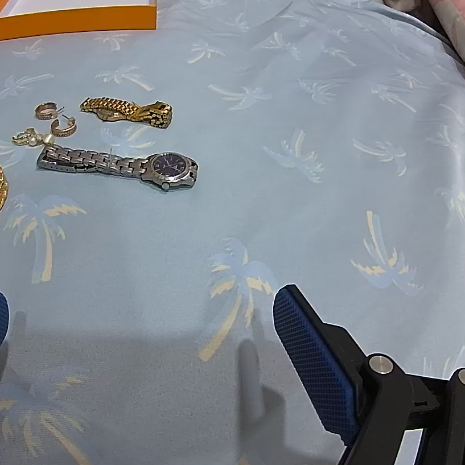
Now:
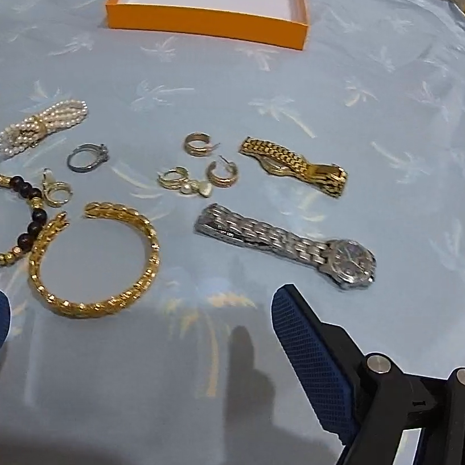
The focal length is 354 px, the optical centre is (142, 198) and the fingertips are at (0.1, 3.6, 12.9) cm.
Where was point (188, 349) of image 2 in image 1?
[29, 249]
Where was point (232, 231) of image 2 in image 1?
[62, 160]
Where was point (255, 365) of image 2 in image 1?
[83, 254]
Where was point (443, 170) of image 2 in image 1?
[286, 95]
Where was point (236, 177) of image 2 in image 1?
[74, 127]
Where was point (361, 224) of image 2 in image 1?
[190, 144]
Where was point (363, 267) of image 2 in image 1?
[184, 170]
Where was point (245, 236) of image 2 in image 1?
[74, 162]
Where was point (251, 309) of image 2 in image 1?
[81, 214]
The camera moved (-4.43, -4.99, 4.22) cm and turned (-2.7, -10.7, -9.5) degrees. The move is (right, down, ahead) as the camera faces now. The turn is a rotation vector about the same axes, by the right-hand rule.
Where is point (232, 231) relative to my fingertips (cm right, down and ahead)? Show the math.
In image 1: (62, 160)
Lens distortion: small
Without the rotation = (62, 160) rotated by (2.7, 10.7, 9.5) degrees = (137, 137)
Disparity in x = 137 − 232 = -95 px
Pixels from centre = 137 − 142 = -5 px
Depth = (focal length × move right − pixels from centre × move ahead) / disparity = (354 × (-4.43) − (-5) × 4.22) / (-95) = (-1568.22 − (-21.1)) / (-95) = -1547.12 / (-95) = 16.3 cm
Right of the camera ≈ 4.3 cm
Down from the camera ≈ 1.6 cm
From the fingertips = (right, down, depth) − fingertips = (4.3, 1.6, 16.3) − (0.1, 3.6, 12.9) = (4.2, -2.0, 3.4) cm
Between the fingers? no
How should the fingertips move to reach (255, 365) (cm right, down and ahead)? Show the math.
In image 1: (83, 254)
Lens distortion: too large to triangulate
Estimated depth ≈ 12.3 cm
Right of the camera ≈ 4.5 cm
Down from the camera ≈ 6.6 cm
From the fingertips = (right, down, depth) − fingertips = (4.5, 6.6, 12.3) − (0.1, 3.6, 12.9) = (4.4, 3.0, -0.6) cm
Between the fingers? no
